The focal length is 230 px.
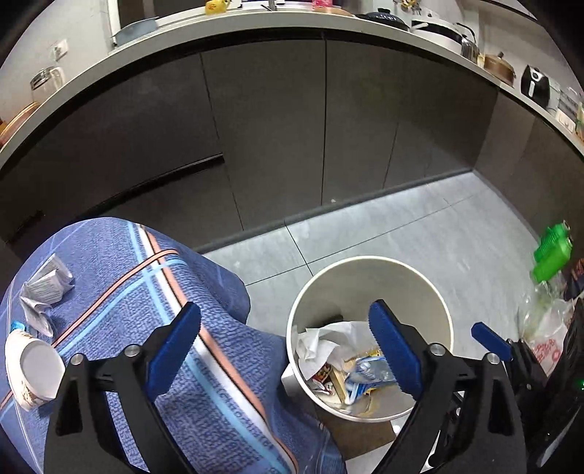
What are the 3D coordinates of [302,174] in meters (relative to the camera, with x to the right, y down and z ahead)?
(0.056, -0.251, 0.772)

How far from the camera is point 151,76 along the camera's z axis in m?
0.348

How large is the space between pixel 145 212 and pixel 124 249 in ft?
1.859

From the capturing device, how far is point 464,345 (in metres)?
0.563

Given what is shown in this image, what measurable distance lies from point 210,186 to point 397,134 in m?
0.752

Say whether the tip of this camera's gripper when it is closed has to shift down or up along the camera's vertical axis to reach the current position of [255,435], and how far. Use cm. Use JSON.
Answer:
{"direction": "down", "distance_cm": 6.7}

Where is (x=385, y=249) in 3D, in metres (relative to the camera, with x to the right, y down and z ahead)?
(0.399, 0.019, 0.850)

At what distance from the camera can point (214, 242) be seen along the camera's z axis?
862 millimetres

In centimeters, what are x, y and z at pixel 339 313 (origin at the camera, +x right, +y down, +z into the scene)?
(9.2, 12.0, 37.3)

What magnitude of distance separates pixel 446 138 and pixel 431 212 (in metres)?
0.423

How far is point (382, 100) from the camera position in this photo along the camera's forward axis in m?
0.620

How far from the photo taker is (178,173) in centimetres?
58.6

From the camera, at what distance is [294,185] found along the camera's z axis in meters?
0.798

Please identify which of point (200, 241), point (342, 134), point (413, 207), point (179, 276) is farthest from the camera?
point (413, 207)

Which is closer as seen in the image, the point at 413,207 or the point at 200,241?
the point at 200,241

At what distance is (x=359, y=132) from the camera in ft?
2.307

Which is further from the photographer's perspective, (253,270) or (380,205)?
(380,205)

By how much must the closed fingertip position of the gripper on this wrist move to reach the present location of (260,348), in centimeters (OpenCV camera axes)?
(-1.8, 3.9, 1.7)

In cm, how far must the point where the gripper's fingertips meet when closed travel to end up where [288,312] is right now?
62.6

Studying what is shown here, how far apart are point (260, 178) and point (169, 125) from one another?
0.346m

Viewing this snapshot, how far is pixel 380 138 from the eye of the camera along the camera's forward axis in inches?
29.65

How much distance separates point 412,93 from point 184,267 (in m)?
0.946

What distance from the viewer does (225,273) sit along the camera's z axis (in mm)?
360

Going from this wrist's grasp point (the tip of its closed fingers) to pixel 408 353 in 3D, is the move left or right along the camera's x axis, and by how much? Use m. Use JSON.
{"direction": "right", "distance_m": 0.045}

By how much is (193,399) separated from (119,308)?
0.093 metres

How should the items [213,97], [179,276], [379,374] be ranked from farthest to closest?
[213,97], [379,374], [179,276]

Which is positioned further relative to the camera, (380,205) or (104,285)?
(380,205)
